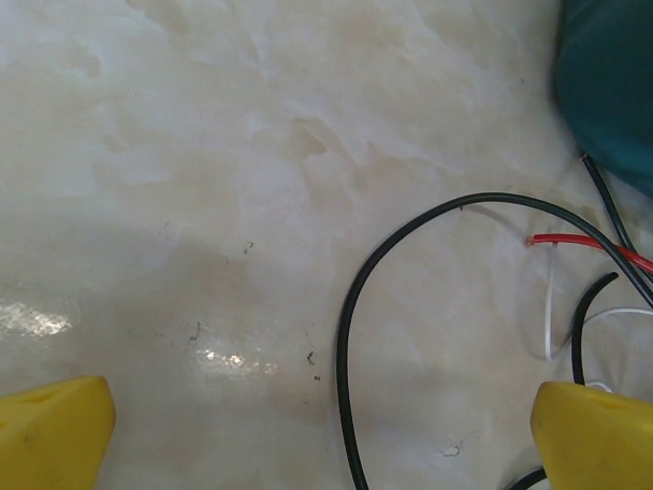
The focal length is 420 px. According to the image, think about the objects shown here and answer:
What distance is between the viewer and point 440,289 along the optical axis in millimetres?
147

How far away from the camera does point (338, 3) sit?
0.153 metres

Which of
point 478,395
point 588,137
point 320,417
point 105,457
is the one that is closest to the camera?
point 105,457

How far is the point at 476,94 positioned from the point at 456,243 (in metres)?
0.065

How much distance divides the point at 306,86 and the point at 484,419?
5.01 inches

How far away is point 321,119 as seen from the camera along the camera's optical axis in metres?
0.140

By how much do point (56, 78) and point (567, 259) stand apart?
0.190m

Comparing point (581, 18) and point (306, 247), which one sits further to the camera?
point (581, 18)

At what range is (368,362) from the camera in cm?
13.0

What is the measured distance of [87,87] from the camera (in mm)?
113

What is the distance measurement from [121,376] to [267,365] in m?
0.037

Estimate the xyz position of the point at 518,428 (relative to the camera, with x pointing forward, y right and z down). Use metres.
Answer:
(0.148, 0.068, 0.064)

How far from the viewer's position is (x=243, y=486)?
10.9 centimetres

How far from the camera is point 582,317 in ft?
0.553

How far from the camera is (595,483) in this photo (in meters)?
0.075

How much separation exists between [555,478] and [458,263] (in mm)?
77

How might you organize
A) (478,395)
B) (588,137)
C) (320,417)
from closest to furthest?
(320,417), (478,395), (588,137)

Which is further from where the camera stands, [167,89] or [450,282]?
[450,282]

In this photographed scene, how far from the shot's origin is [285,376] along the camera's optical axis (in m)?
0.119

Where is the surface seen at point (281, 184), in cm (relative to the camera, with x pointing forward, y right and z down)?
(13.0, -1.4, -1.9)

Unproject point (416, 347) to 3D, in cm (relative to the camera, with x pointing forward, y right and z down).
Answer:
(13.8, 2.9, 3.3)

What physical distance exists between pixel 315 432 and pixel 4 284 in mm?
88

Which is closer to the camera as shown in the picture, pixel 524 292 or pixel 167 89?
pixel 167 89
